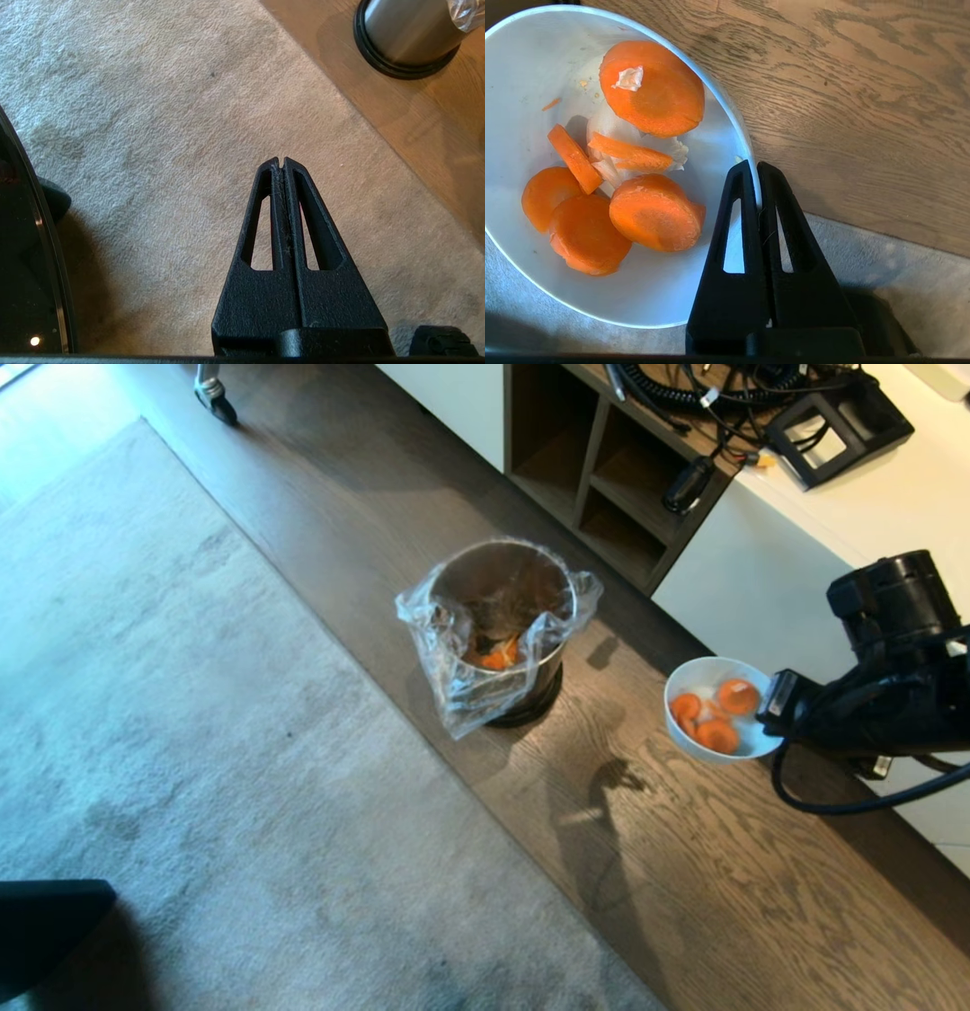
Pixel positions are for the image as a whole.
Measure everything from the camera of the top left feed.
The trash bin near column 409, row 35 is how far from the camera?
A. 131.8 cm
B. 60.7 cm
B
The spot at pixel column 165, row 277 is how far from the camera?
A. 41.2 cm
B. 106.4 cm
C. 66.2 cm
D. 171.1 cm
C
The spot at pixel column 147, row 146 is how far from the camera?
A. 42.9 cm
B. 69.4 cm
B
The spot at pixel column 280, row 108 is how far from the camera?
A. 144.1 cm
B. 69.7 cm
B
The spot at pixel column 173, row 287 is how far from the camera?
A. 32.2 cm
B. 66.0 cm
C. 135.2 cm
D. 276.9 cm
B
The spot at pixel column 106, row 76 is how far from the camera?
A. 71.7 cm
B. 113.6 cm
A
